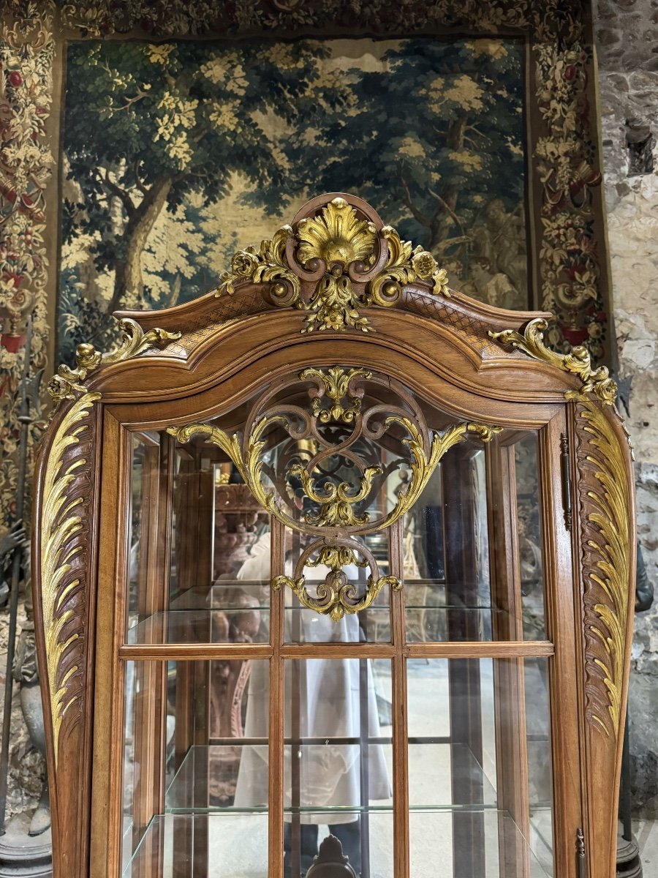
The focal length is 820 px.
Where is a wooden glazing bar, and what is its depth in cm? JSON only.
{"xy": [336, 648], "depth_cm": 149.4}
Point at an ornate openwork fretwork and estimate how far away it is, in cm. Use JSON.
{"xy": [335, 469], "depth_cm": 151.5}
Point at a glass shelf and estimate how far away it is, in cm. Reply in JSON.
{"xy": [315, 626], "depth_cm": 150.9}
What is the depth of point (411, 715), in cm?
150.2
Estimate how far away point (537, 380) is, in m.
1.50
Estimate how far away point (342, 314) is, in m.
1.48
